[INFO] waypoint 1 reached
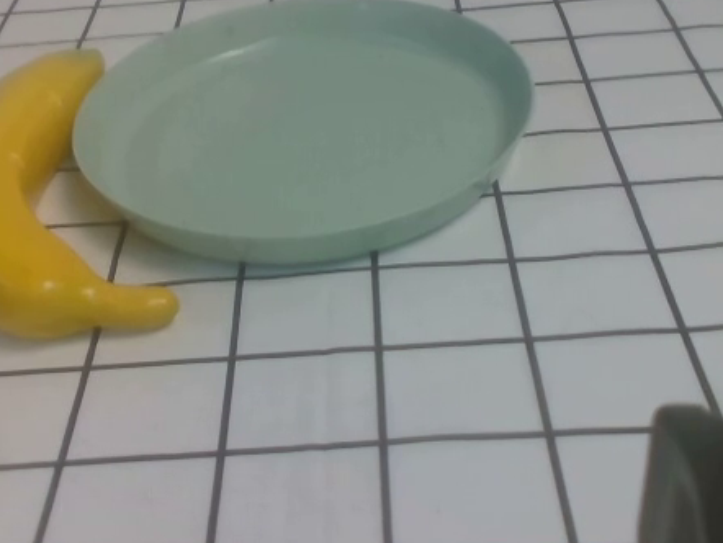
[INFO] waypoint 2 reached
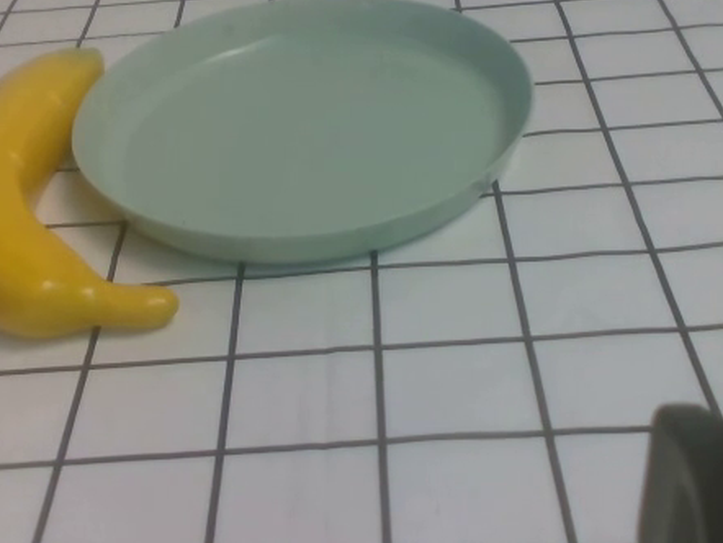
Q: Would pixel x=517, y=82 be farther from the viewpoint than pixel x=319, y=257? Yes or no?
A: Yes.
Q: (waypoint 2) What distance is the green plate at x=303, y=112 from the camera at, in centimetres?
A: About 44.3 cm.
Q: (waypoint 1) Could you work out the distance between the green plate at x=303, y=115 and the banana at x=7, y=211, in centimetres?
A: About 14.2 cm.
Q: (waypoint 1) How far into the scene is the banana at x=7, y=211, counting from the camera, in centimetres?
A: About 35.3 cm.
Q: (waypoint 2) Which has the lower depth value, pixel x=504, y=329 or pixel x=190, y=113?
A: Pixel x=504, y=329.
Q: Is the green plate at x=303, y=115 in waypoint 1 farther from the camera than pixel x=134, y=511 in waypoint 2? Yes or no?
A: Yes.
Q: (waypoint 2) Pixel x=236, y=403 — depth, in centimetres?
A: About 31.4 cm.
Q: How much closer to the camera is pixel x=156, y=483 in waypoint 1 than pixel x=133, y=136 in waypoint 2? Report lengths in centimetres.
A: 14.2 cm.
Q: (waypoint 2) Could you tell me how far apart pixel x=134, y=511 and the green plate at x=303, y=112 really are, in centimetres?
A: About 21.6 cm.
